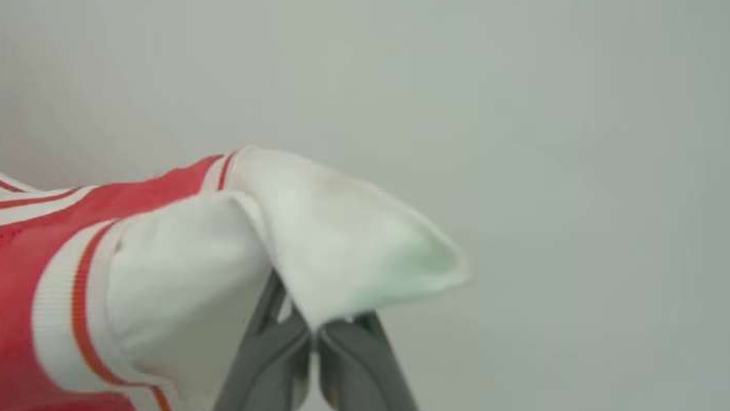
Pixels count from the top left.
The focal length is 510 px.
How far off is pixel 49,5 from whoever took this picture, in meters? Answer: Approximately 0.295 meters
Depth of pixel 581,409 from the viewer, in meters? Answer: Approximately 0.377 meters
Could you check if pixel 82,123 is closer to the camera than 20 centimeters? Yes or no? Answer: No
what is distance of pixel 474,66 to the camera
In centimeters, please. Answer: Approximately 29.7 centimeters
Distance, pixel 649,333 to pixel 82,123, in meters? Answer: Approximately 0.402 meters
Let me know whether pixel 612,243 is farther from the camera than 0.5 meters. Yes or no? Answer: No
